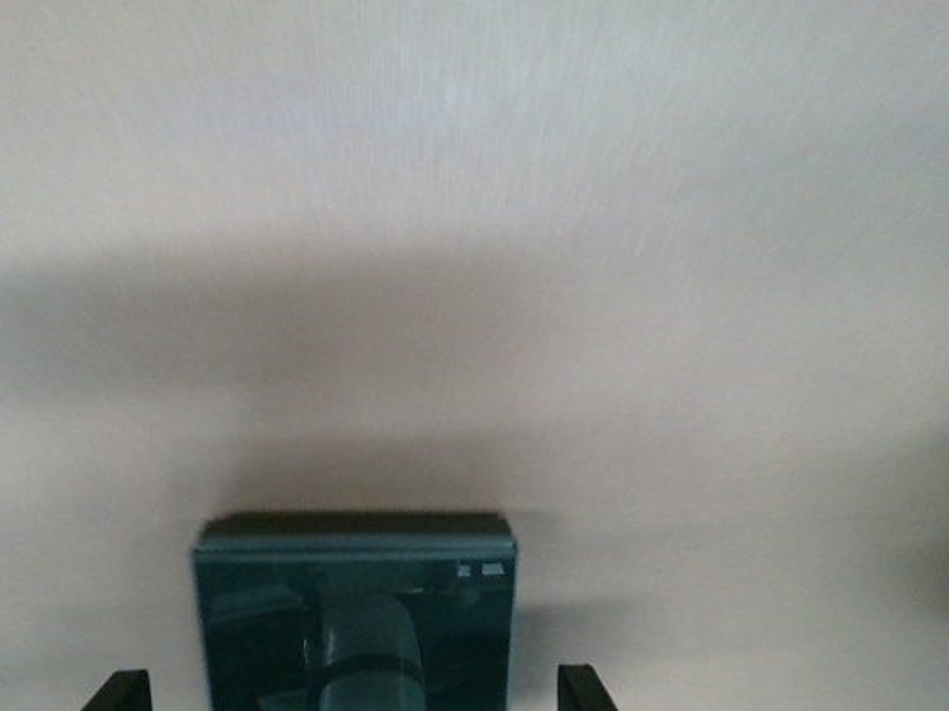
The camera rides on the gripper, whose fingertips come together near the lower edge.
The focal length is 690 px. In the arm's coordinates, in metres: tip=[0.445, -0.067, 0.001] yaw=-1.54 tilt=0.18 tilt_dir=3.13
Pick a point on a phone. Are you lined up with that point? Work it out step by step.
Phone: pixel (352, 607)
Going straight down, the gripper lands at: (355, 679)
Offset right in the picture ≈ 0.001 m
Offset up in the picture ≈ 0.024 m
Picture right, in the arm's axes = (cos(yaw), sin(yaw)) = (cos(-1.54), sin(-1.54)) = (0.031, -1.000)
Picture up, in the arm's axes = (-sin(yaw), cos(yaw)) = (1.000, 0.031)
Move = offset right · picture right + offset up · picture up = 0.001 · (0.031, -1.000) + 0.024 · (1.000, 0.031) = (0.024, 0.000) m
Target = tip + move = (0.445, -0.067) + (0.024, 0.000) = (0.469, -0.067) m
Length of the move = √(0.024² + 0.000²) = 0.024 m
Lined up (within 0.02 m)? 0.024 ≥ 0.02, so no
